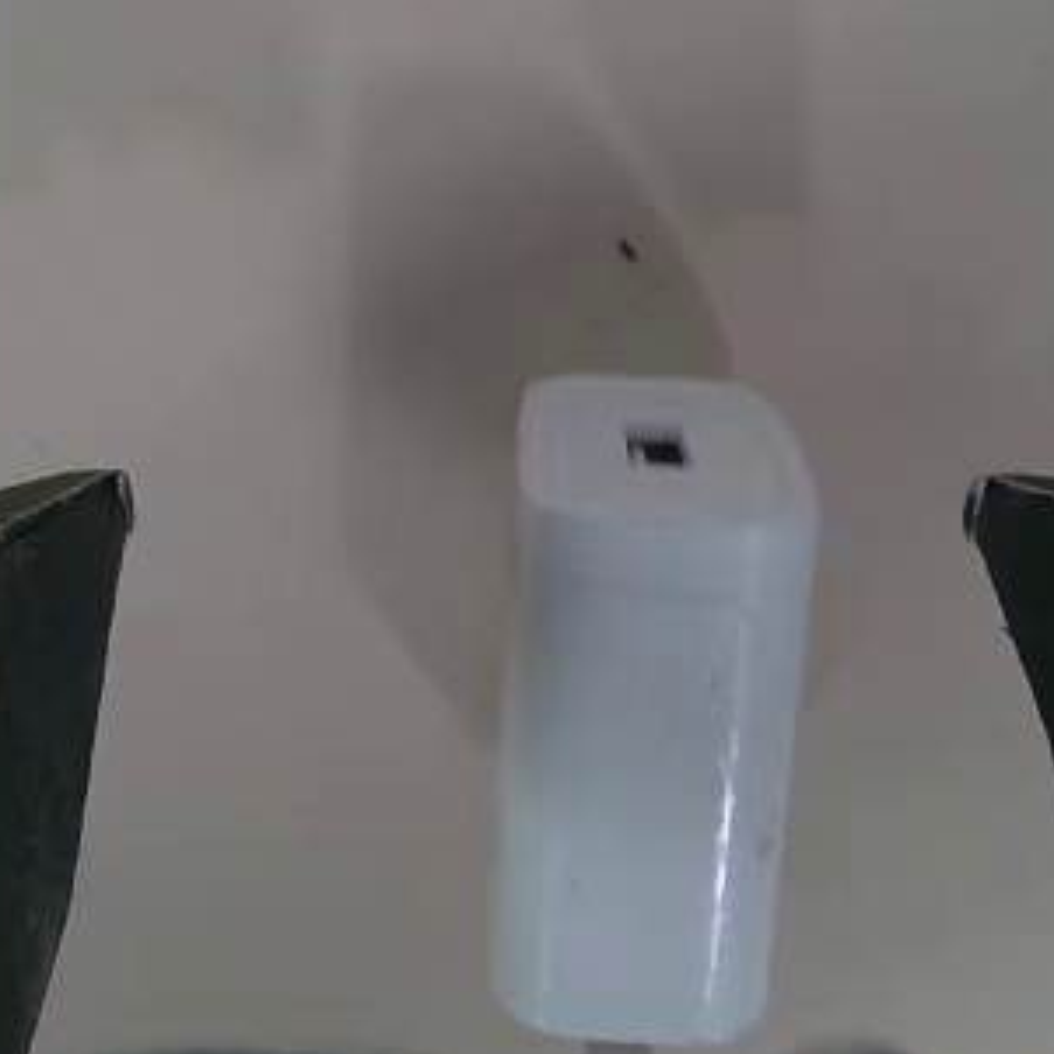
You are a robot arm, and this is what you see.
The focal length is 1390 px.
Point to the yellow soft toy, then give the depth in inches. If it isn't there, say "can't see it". can't see it
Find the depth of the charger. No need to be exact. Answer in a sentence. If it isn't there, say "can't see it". The range from the camera to the charger is 4 inches.
